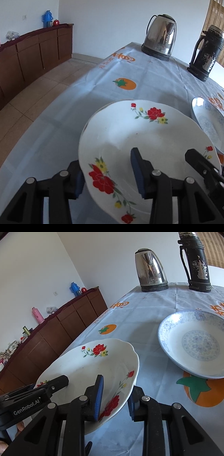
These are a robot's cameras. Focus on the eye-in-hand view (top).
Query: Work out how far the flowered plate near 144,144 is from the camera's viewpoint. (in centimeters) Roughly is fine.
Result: 15 cm
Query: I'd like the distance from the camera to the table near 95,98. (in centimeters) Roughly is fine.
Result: 23 cm
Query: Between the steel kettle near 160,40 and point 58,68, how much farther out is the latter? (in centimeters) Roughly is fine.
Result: 143 cm
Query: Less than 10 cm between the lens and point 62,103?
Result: no
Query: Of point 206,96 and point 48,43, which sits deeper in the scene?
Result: point 48,43
